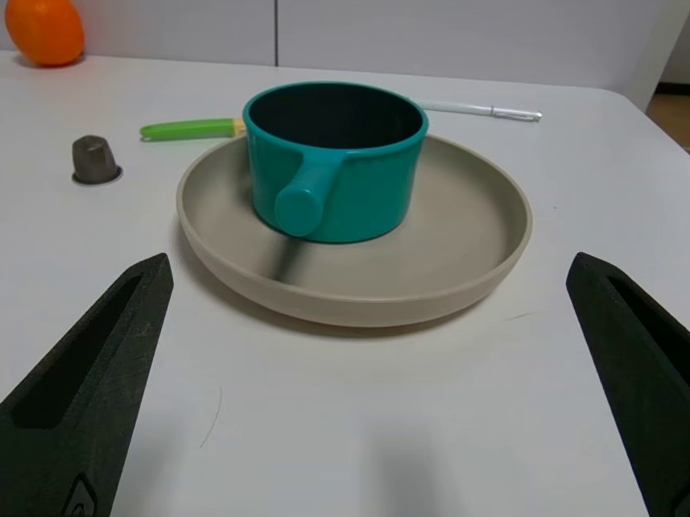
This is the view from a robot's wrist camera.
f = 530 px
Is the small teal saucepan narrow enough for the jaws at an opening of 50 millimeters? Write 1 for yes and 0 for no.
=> 0
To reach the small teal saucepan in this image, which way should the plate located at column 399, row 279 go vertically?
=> Up
